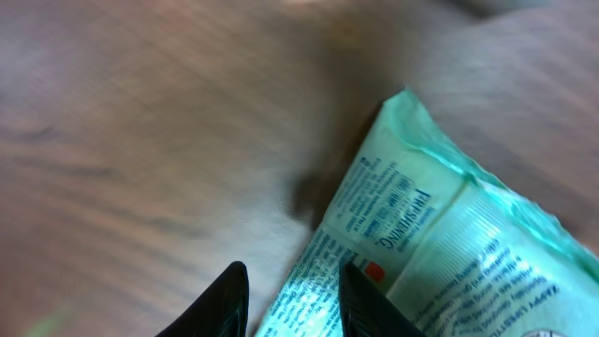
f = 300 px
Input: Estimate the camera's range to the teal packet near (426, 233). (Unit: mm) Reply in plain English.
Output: The distance from the camera to the teal packet near (426, 233) is 91 millimeters.
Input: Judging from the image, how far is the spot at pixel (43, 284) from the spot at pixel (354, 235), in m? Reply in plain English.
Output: The spot at pixel (354, 235) lies at a distance from the spot at pixel (43, 284) of about 0.178 meters.
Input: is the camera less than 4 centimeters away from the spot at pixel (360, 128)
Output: no
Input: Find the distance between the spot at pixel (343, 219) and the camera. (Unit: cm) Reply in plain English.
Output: The spot at pixel (343, 219) sits 10.0 centimeters from the camera.
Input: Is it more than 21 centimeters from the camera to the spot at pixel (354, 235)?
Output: no
